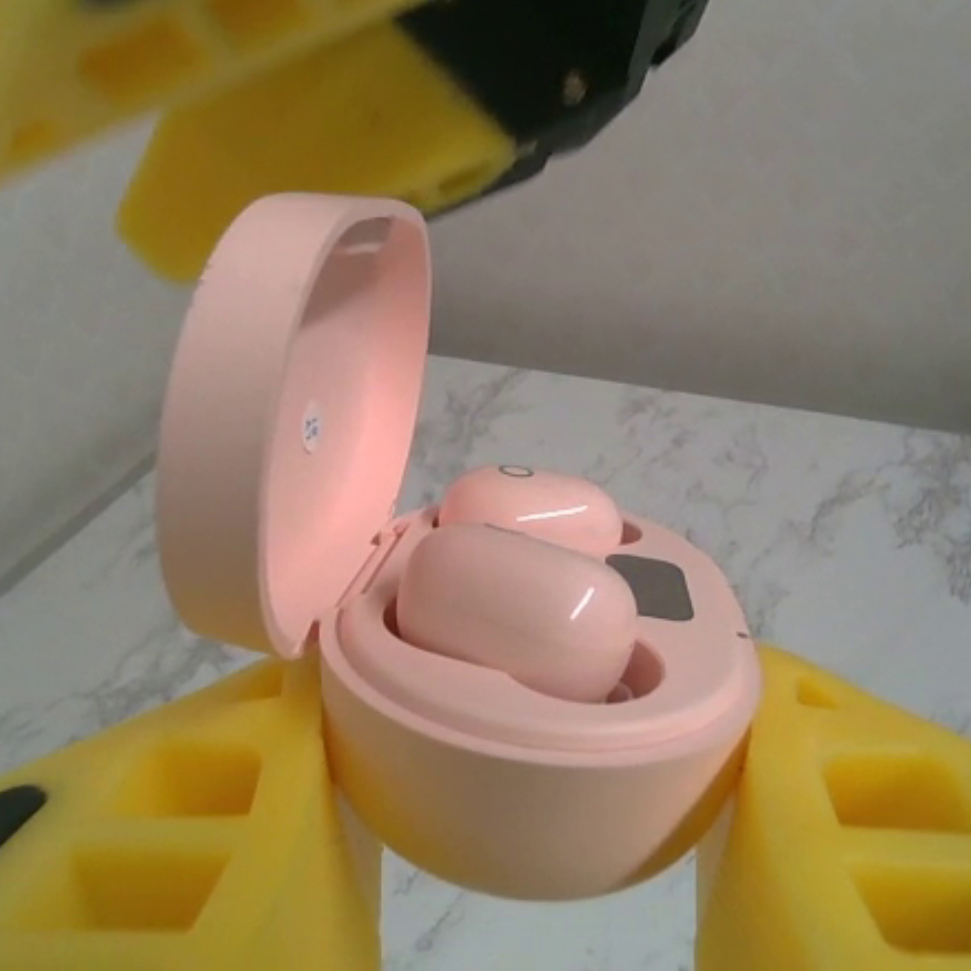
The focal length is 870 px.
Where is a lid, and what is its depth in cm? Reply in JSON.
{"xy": [315, 477], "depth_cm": 8.6}
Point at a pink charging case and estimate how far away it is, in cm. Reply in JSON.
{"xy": [517, 792], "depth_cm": 6.0}
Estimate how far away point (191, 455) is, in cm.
5.8
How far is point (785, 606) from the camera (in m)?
0.531
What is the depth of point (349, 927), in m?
0.070
